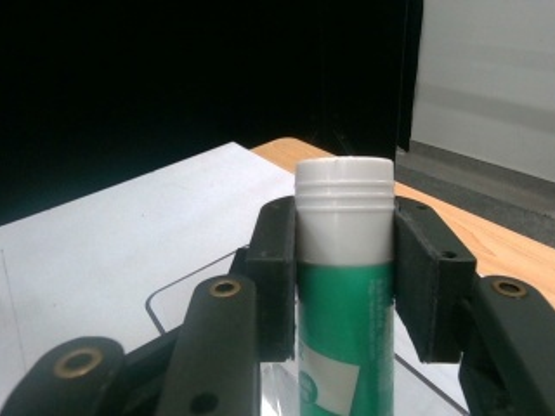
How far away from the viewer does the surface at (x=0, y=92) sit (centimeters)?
61.9
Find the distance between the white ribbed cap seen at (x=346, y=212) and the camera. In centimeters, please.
8.7
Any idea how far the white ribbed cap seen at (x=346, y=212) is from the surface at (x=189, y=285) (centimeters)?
25.8
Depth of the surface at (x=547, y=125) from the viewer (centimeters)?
131.0
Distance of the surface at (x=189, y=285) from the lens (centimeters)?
32.1
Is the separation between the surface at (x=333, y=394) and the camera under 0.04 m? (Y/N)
N
